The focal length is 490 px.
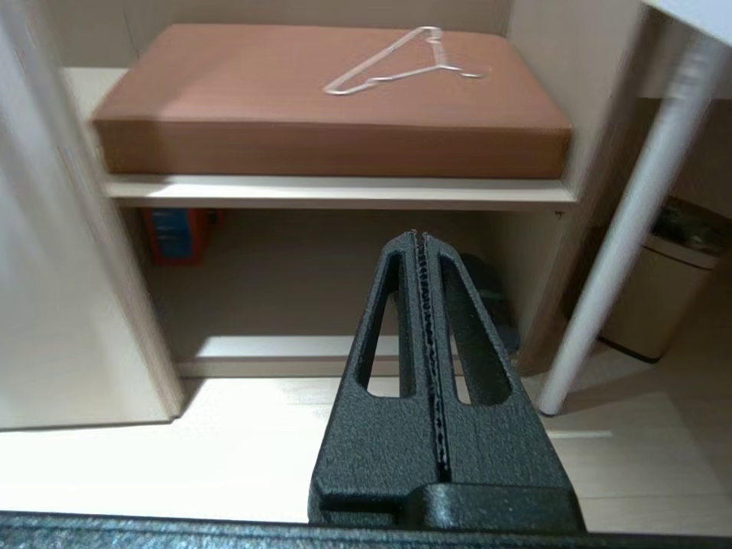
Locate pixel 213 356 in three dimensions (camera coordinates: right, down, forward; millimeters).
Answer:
(-298, 160, 961)

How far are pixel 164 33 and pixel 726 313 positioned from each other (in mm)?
1389

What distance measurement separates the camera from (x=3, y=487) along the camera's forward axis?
0.805m

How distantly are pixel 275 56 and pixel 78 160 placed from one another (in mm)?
423

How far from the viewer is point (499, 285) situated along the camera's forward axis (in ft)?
3.469

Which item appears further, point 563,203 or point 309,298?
point 309,298

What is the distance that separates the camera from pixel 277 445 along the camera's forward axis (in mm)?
883

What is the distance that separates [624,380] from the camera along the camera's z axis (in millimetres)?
1013

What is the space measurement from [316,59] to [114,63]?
0.506m

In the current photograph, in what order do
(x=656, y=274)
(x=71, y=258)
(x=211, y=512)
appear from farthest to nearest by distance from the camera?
(x=656, y=274), (x=211, y=512), (x=71, y=258)

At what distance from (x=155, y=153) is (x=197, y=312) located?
0.410 meters

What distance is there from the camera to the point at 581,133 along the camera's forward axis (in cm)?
70.9

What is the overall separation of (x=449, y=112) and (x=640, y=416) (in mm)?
704

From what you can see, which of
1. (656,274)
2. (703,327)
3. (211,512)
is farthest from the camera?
(703,327)

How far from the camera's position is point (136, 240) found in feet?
3.405

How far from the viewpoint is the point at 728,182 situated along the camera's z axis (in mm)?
1352

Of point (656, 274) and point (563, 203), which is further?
point (656, 274)

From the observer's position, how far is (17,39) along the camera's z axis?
479mm

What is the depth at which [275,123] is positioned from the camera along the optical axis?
2.288ft

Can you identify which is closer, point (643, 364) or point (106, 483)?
point (106, 483)

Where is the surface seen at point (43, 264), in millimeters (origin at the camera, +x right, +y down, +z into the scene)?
(-429, -13, 652)

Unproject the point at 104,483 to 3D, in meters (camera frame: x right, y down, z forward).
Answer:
(-0.438, 0.350, 0.820)

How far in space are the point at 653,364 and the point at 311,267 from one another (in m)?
0.781
